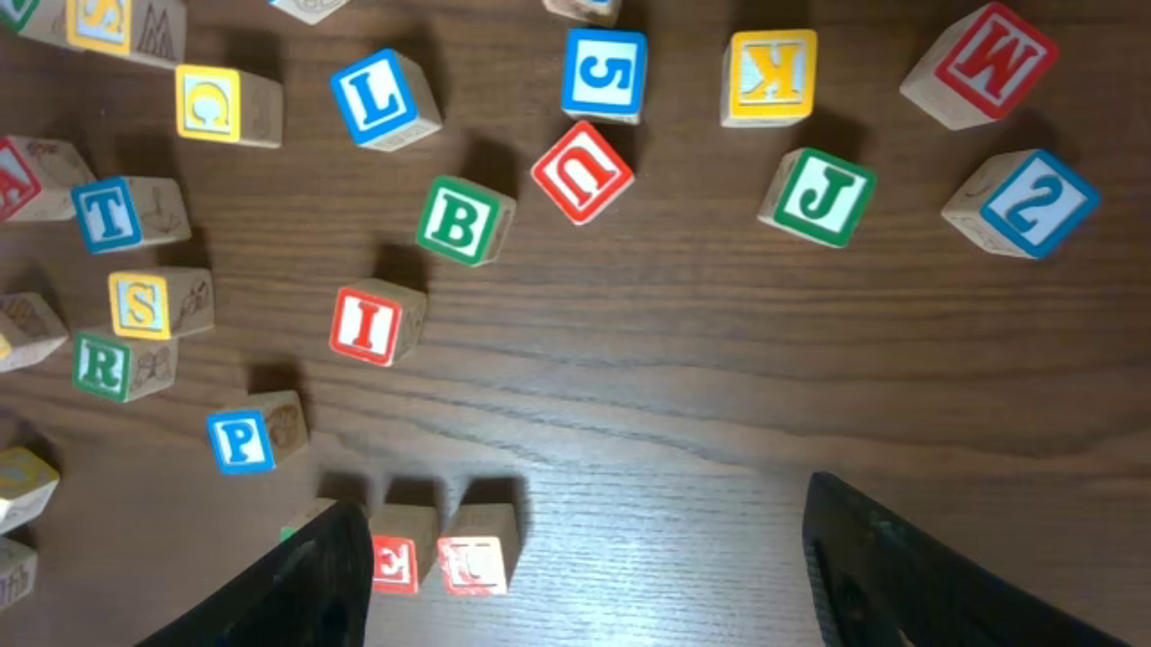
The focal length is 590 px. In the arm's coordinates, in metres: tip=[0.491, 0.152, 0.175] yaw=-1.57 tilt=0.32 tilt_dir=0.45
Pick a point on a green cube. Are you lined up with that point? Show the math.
Green cube: pixel (820, 189)
Where the gripper would land: (626, 342)
Offset right in the picture ≈ 0.073 m
Offset up in the picture ≈ 0.067 m
Picture right, in the arm's axes = (cos(yaw), sin(yaw)) = (cos(-1.57), sin(-1.57)) = (0.001, -1.000)
Picture up, in the arm's axes = (-sin(yaw), cos(yaw)) = (1.000, 0.001)
Move = offset right * picture right + offset up * picture up = 0.073 * (0.001, -1.000) + 0.067 * (1.000, 0.001) = (0.067, -0.073) m
New position = tip + move = (0.491, 0.152) + (0.067, -0.073) = (0.558, 0.079) m
Distance to move = sqrt(0.067^2 + (-0.073)^2) = 0.099 m
Lined up (within 0.02 m)? 0.099 >= 0.02, so no
